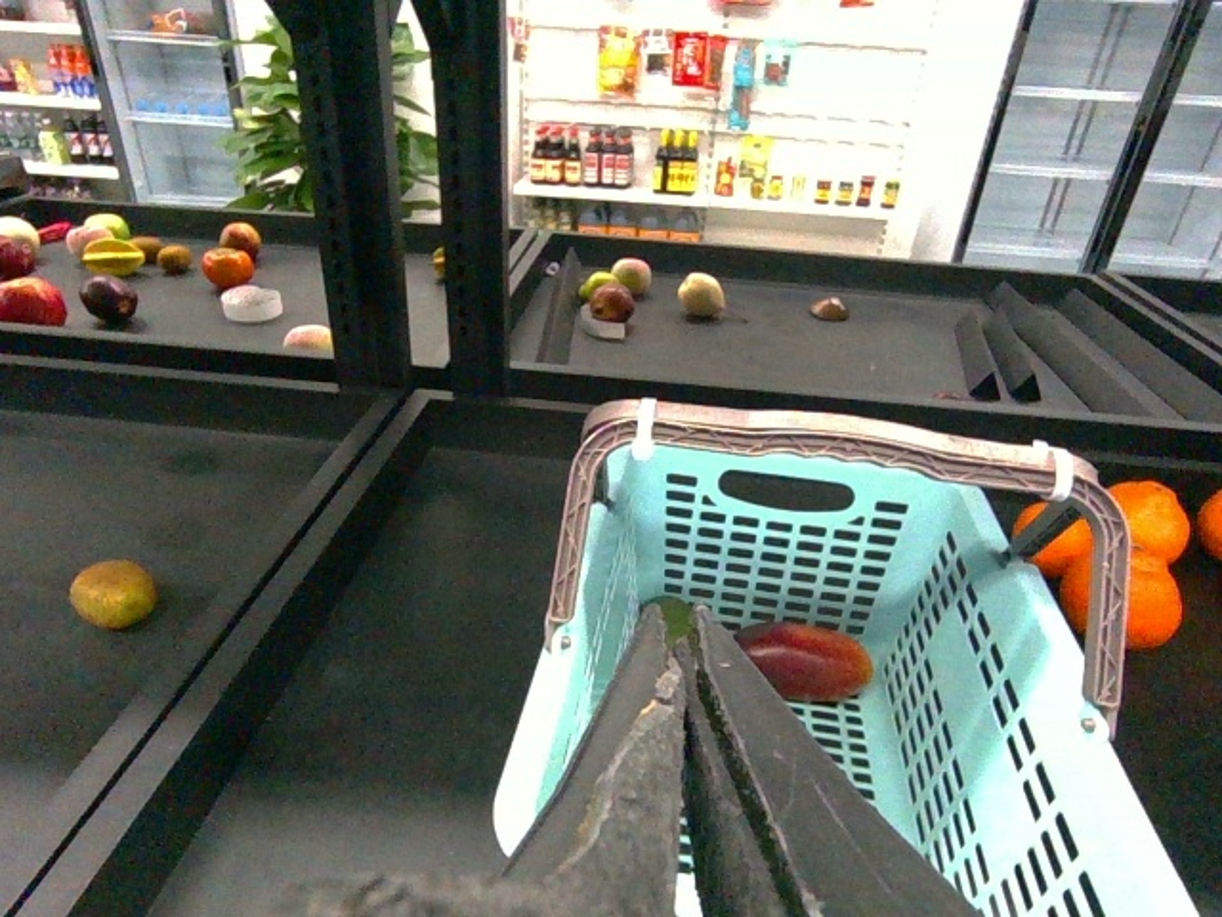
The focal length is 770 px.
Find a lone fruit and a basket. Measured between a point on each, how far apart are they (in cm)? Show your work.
Lone fruit: at (113, 595), depth ≈ 66.7 cm
Basket: at (1032, 767), depth ≈ 41.3 cm
Gap in the image plane ≈ 67.2 cm
Depth gap = 66.7 - 41.3 = 25.4 cm
Distance = sqrt(gap in the image plane^2 + depth gap^2) = sqrt(67.2^2 + 25.4^2) = 71.8 cm
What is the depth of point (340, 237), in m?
0.884
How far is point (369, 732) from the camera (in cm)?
60.3
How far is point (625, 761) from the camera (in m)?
0.072
